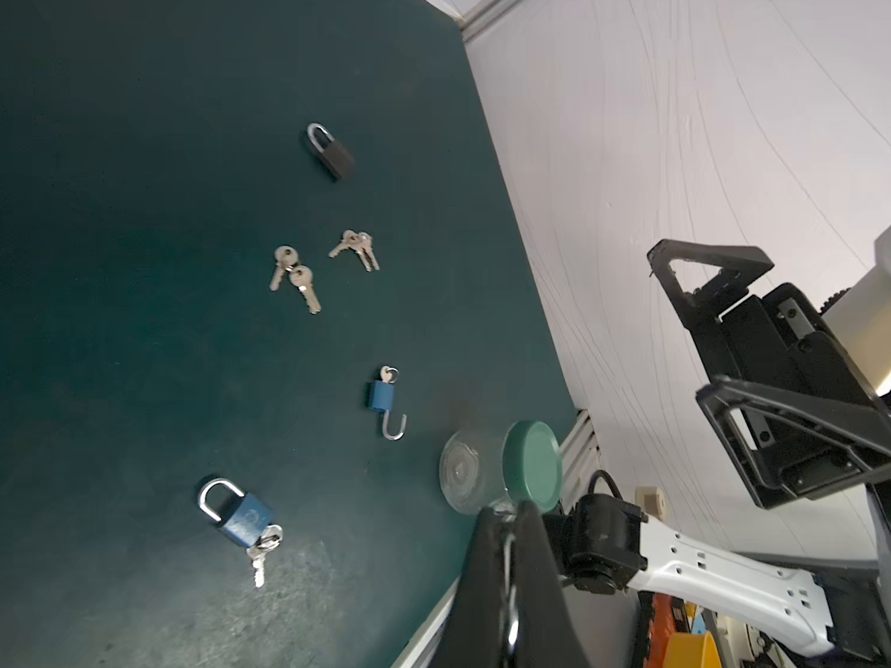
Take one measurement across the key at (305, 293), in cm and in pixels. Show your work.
Actual size: about 3.7 cm
Edge pixels: (298, 266), (309, 309)
Size in the image = sqrt((309 - 298)^2 + (309 - 266)^2) = 44 px
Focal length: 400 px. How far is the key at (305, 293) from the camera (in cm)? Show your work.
Distance from the camera = focal length * actual size / size in the image = 400 * 3.7 / 44 = 33.6 cm
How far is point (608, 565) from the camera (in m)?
0.407
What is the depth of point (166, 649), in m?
0.229
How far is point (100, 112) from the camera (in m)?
0.262
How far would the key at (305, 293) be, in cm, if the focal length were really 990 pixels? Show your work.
Distance from the camera = focal length * actual size / size in the image = 990 * 3.7 / 44 = 83.2 cm
